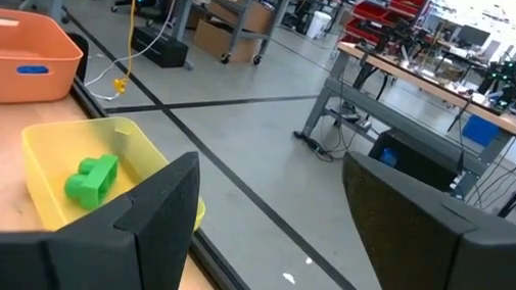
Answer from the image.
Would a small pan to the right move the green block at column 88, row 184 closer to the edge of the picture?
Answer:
Yes.
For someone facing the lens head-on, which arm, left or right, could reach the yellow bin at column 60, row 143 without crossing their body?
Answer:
Right.
